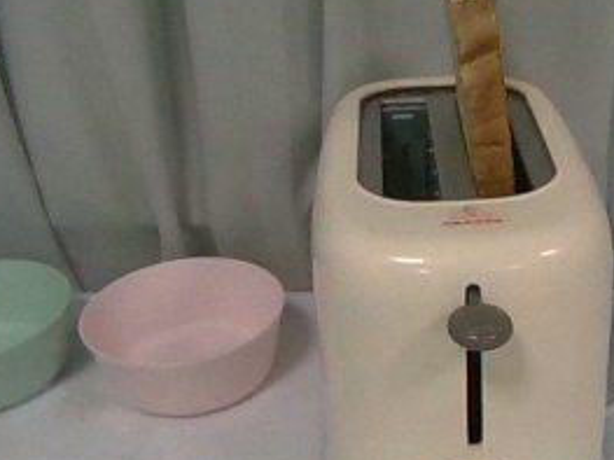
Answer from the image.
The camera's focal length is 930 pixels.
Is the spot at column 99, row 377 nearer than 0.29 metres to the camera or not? no
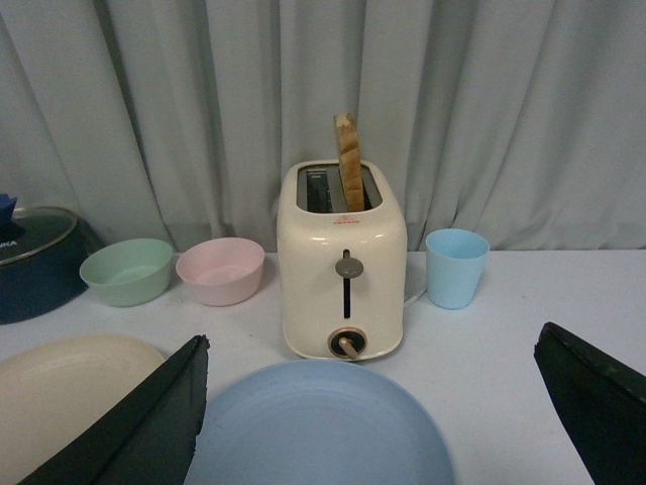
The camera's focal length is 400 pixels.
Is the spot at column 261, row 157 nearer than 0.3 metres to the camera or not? no
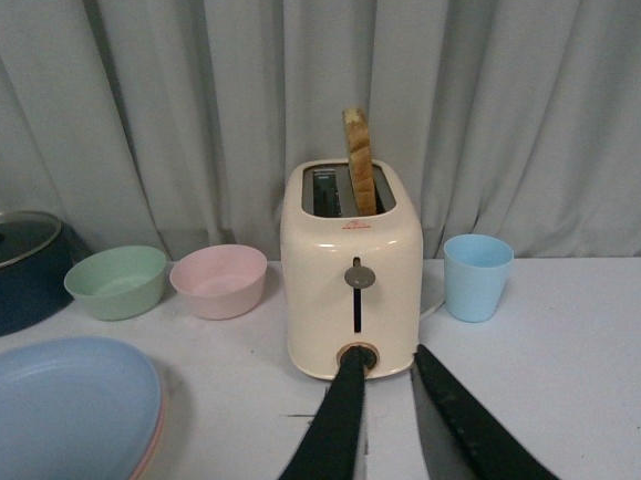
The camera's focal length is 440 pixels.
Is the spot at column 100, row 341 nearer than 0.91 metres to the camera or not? yes
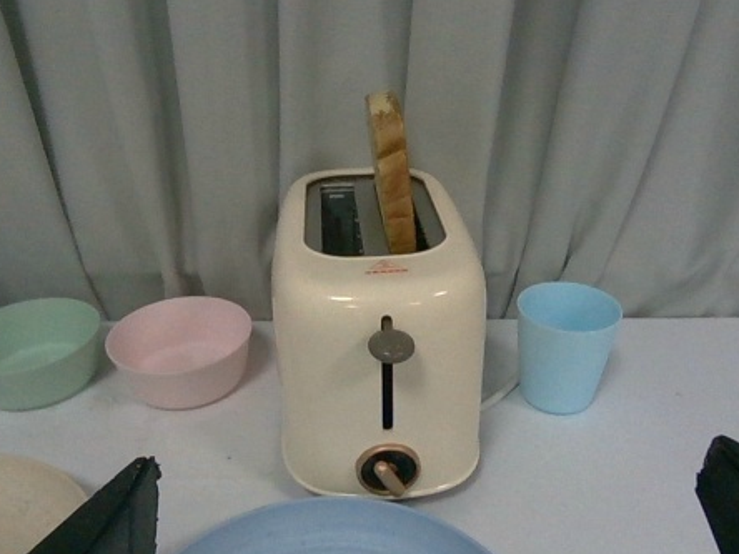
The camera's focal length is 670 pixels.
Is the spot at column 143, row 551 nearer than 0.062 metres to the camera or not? no
